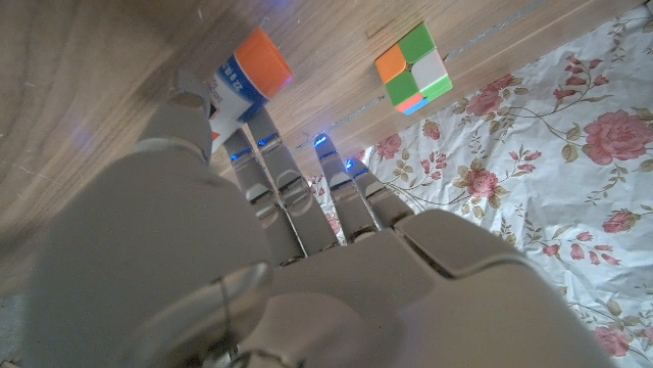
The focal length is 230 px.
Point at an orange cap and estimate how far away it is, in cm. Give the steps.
Location: (259, 57)
Endpoints: (247, 75), (279, 52)
Apparent size = √((279 − 247)² + (75 − 52)²) = 39 px
Actual size ≈ 1.9 cm
Depth = focal length × actual size / apparent size = 230 × 1.9 / 39 = 11.2 cm
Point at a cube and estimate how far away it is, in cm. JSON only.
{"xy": [411, 67], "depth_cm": 20.5}
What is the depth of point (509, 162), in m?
0.449
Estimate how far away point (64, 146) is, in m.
0.166
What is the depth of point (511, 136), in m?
0.447
